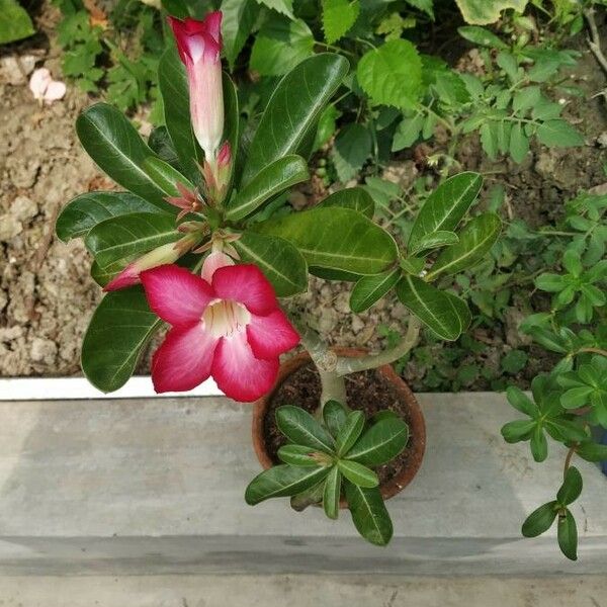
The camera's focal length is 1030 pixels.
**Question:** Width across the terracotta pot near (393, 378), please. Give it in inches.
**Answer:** It's about 5.1 inches across.

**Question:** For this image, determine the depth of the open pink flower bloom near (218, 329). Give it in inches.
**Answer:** That's 21.6 inches.

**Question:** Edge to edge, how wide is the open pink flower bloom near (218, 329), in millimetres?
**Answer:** Something like 75 millimetres.

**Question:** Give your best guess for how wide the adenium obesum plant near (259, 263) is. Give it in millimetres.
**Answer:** 239 millimetres, roughly.

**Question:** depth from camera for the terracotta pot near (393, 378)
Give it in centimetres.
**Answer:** Approximately 80.7 centimetres.

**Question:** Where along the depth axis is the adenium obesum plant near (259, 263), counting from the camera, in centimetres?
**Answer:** 54.0 centimetres.

